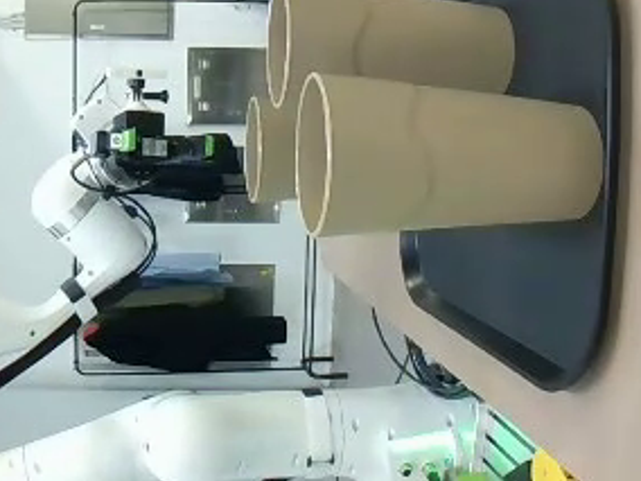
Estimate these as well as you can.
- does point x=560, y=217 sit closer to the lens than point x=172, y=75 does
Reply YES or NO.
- YES
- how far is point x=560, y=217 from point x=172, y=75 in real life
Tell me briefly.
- Between point x=172, y=75 and point x=560, y=217, the distance is 390cm.
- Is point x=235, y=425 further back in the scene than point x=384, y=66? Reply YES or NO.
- YES
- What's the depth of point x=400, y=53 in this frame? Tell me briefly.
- Point x=400, y=53 lies at roughly 51cm from the camera.
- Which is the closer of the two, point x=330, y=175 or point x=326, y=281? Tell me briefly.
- Measured from the camera, the closer of point x=330, y=175 and point x=326, y=281 is point x=330, y=175.
